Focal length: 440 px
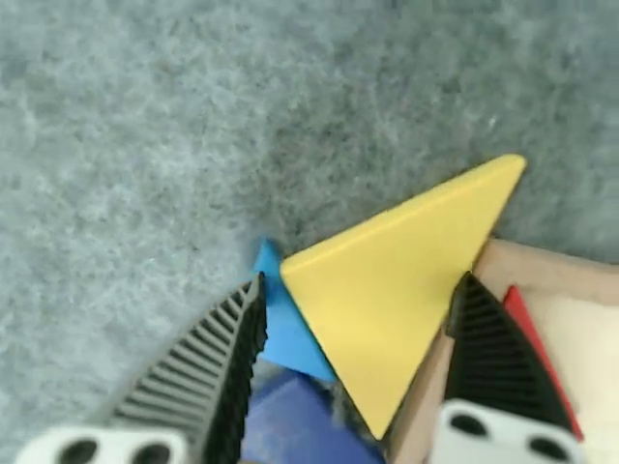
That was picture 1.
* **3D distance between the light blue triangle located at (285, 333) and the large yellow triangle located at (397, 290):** 4 centimeters
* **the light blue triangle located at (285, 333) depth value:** 13 centimeters
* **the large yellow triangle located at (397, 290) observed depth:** 13 centimeters
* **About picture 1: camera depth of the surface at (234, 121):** 12 centimeters
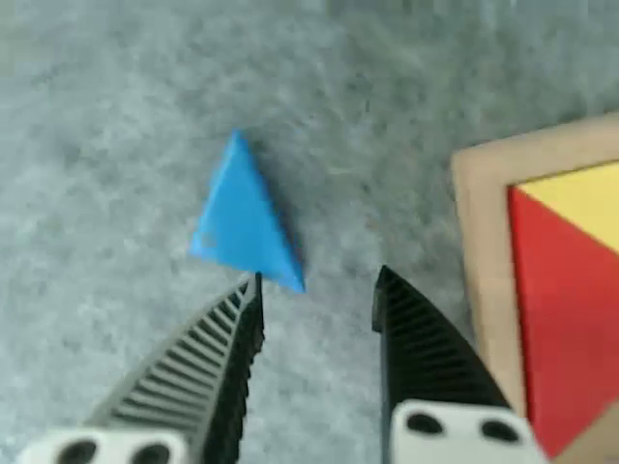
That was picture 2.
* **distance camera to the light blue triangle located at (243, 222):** 11 centimeters
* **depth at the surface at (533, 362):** 13 centimeters
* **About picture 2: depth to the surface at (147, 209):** 12 centimeters
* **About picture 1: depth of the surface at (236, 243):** 14 centimeters
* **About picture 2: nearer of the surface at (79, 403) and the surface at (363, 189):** The surface at (363, 189)
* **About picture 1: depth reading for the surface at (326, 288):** 13 centimeters
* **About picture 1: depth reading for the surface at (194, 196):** 13 centimeters
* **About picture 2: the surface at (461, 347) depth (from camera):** 10 centimeters
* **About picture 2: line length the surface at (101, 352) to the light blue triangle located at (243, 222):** 7 centimeters
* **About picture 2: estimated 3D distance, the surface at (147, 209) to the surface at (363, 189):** 6 centimeters
